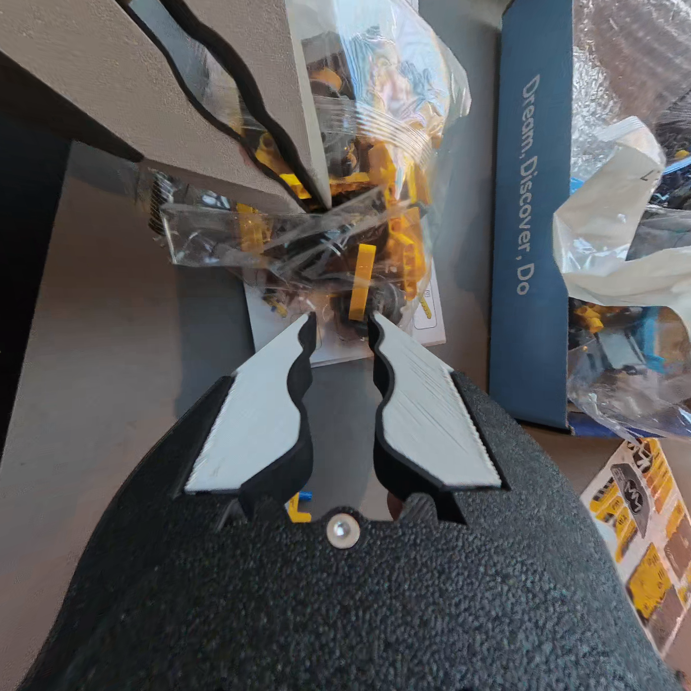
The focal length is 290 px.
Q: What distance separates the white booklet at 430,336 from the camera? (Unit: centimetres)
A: 19.6 centimetres.
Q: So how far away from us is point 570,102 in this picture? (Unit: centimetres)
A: 17.2 centimetres.
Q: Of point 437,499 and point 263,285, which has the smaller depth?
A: Point 437,499.
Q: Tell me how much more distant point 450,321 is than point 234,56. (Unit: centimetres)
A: 12.5 centimetres.
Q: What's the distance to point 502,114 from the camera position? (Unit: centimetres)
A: 22.1 centimetres.
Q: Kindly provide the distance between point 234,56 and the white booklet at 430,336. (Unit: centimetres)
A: 16.3 centimetres.
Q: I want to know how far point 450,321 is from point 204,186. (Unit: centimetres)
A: 16.6 centimetres.
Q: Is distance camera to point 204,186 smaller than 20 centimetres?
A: Yes.
